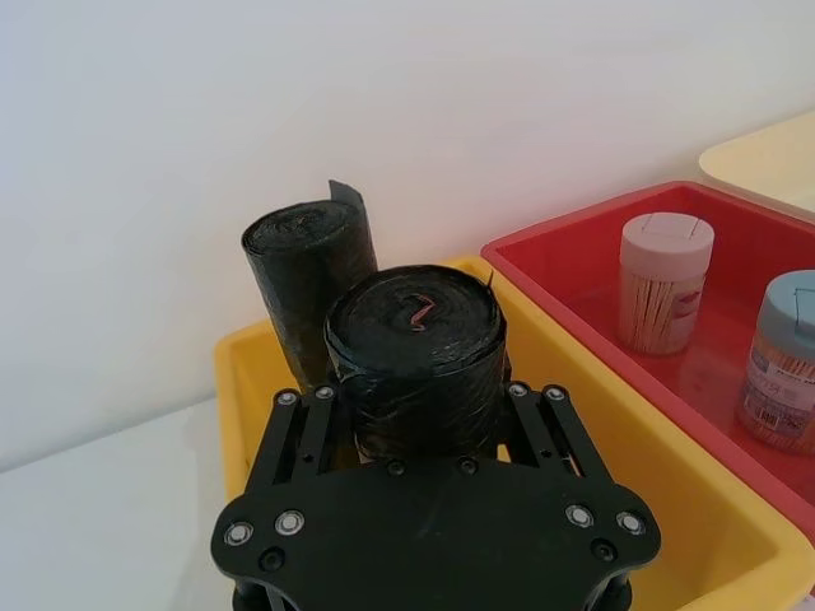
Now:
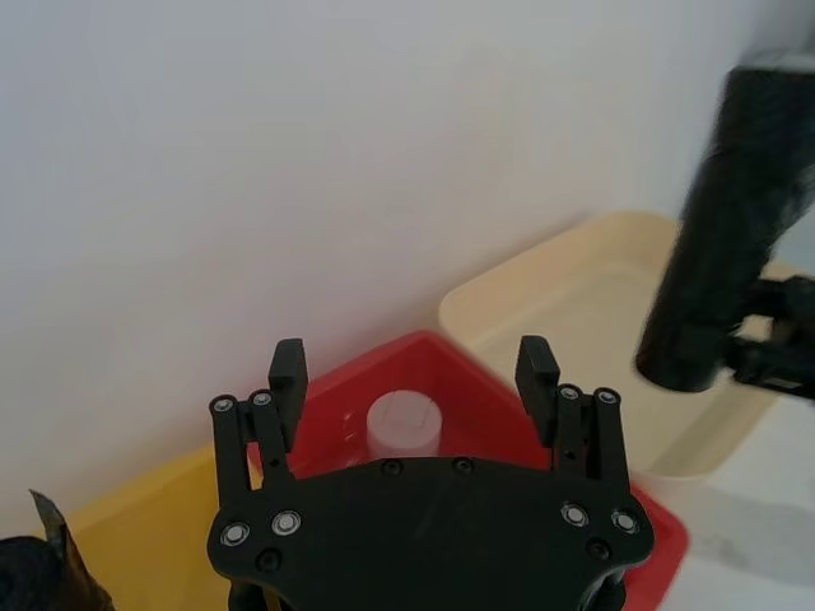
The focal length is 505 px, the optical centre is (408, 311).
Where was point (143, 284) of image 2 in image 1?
[407, 90]
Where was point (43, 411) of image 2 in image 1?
hidden
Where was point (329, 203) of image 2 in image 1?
[582, 24]
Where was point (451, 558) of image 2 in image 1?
on the gripper
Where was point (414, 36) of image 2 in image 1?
out of view
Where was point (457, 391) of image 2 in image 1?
[723, 241]
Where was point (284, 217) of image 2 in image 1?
[537, 35]
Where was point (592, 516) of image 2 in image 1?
on the gripper
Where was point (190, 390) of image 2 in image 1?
[434, 220]
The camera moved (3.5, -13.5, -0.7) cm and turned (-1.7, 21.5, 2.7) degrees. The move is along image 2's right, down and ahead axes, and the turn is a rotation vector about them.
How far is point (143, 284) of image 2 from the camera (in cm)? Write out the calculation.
In image 1: (407, 90)
Lens distortion: small
Corrected for the turn = (407, 90) rotated by (1.7, -21.5, -2.7) degrees = (194, 58)
Shift in y = 58 - 284 = -226 px
Pixels from centre = 58 - 311 = -253 px
Depth = (focal length * move down - pixels from centre * move ahead) / shift = (505 * (-13.5) - (-253) * (-0.7)) / (-226) = (-6817.5 - 177.1) / (-226) = -6994.6 / (-226) = 30.9 cm
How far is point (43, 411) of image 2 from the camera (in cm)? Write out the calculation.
In image 1: hidden, so can't triangulate
Depth by eye ~ 30.2 cm
